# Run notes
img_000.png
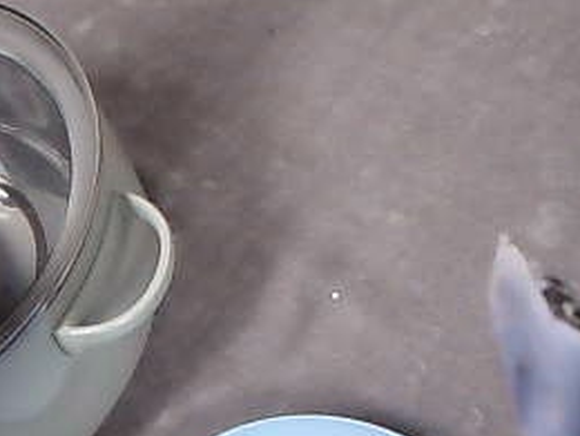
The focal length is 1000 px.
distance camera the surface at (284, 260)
I'd estimate 0.553 m.
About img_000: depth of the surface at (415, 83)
Its depth is about 0.600 m.
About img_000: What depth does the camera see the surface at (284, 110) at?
I'd estimate 0.600 m.
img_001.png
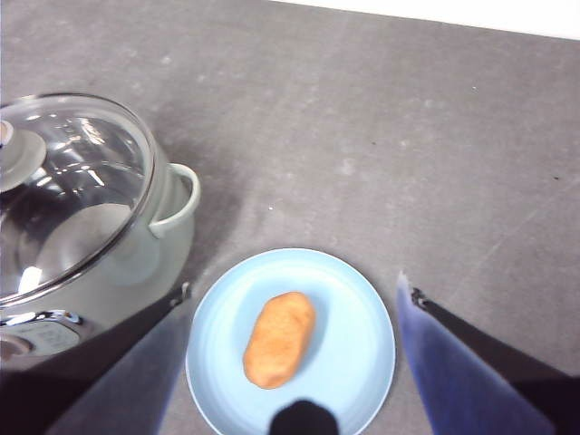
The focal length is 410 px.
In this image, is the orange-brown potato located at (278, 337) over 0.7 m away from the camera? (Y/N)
N
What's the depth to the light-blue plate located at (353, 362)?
Around 0.395 m.
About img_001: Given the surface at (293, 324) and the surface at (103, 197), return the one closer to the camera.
I'd say the surface at (293, 324).
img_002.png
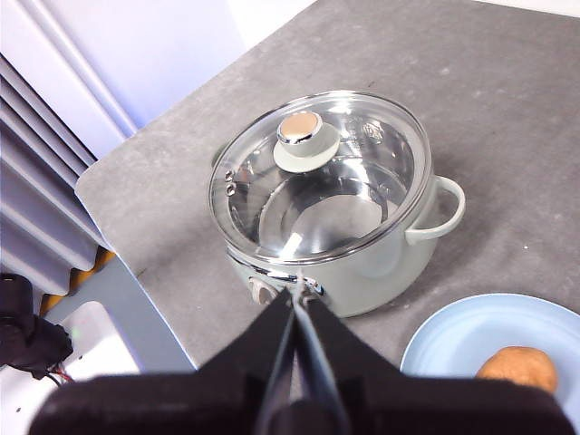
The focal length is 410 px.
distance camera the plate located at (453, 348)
I'd estimate 0.403 m.
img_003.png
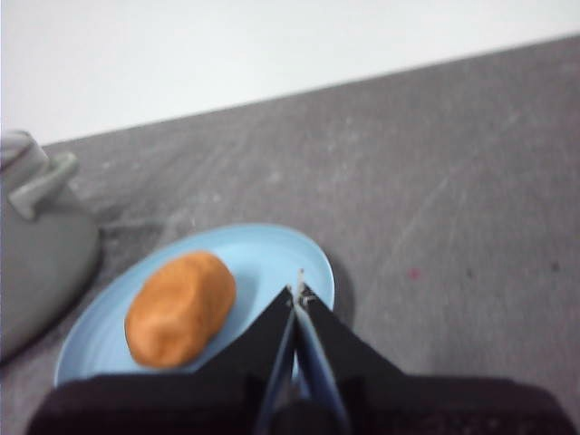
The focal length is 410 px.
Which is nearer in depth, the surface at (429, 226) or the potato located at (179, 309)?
The nearer one is the potato located at (179, 309).
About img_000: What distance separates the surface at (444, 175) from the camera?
That's 0.569 m.
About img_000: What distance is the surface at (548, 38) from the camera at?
It's roughly 0.605 m from the lens.
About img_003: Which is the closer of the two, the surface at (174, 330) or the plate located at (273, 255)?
The surface at (174, 330) is closest.
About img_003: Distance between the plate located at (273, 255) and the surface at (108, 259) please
Approximately 0.195 m.
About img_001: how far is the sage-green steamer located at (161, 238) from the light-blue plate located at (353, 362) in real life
The distance is about 0.217 m.
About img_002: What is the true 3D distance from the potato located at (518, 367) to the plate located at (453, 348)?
About 0.073 m apart.
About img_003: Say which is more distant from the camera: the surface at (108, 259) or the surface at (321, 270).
I'd go with the surface at (108, 259).
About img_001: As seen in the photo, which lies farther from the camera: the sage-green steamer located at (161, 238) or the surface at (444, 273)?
The surface at (444, 273), I'd say.
